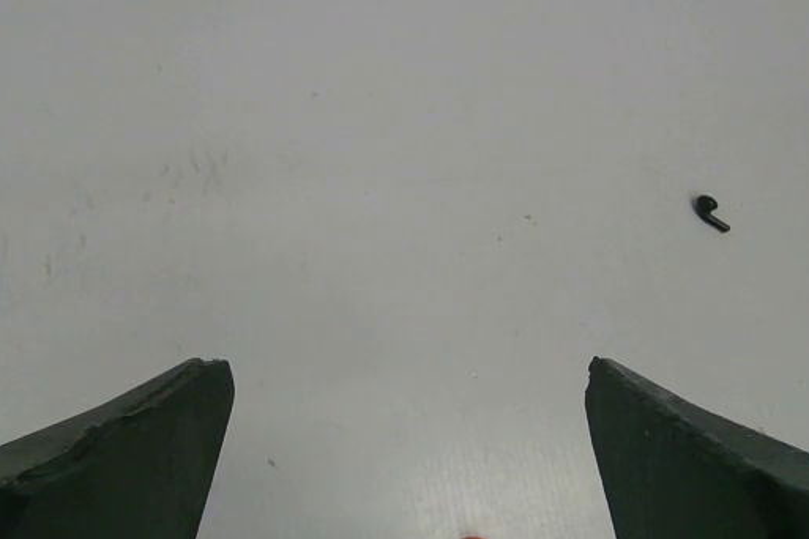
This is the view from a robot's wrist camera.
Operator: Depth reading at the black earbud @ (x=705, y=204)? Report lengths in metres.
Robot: 0.45 m.
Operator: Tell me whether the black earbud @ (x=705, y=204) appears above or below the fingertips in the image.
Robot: Above.
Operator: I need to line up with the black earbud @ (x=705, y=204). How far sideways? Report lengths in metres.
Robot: Right by 0.22 m.
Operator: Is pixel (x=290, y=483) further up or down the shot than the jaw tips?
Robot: Down.
